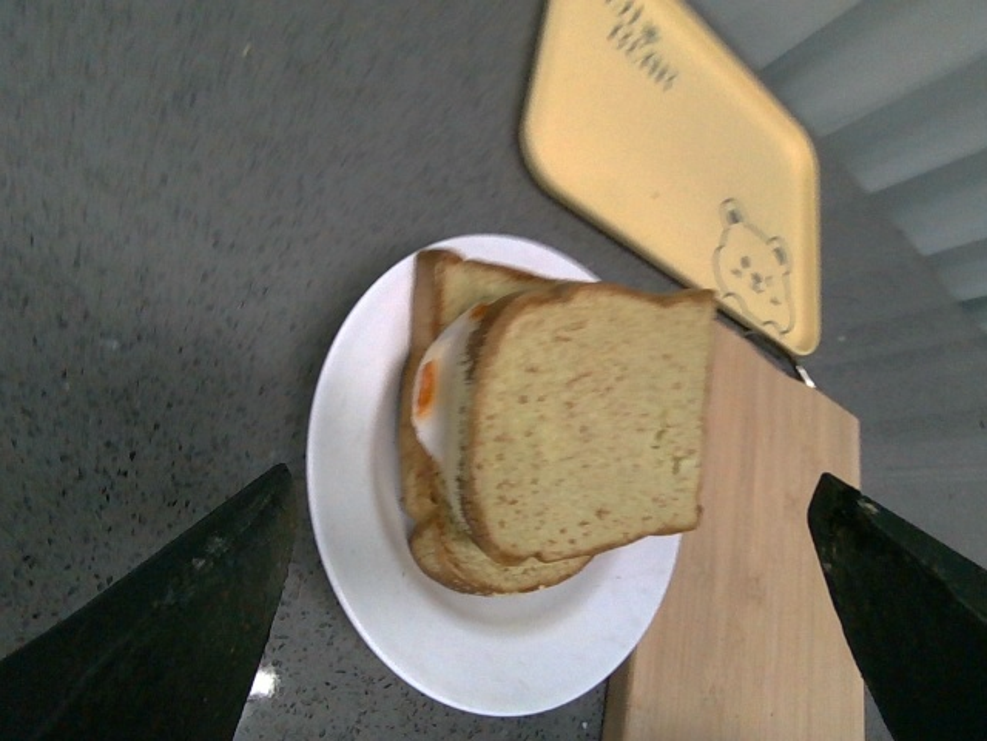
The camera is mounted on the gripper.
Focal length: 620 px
Question: Consider the wooden board at [742, 656]. Is the bread at [588, 374] to its right or its left in the image?
Answer: left

Question: versus the bread at [588, 374], is the wooden board at [742, 656] farther or closer in camera depth?
Answer: farther

Question: Imagine someone sliding the plate at [518, 655] over to the wooden board at [742, 656]. Right or left, in the image?
Answer: right

Question: Down or up in the picture: which way must the plate at [518, 655] go to end up at the bread at [588, 374]?
Answer: up

Question: When the wooden board at [742, 656] is moved to the bread at [588, 374], is the motion up or down in the image?
Answer: up

Question: Determine whether a 18 centimetres forward translation of the gripper moves the fingertips beyond the point level with the plate at [518, 655]. Return a boolean.
Answer: True

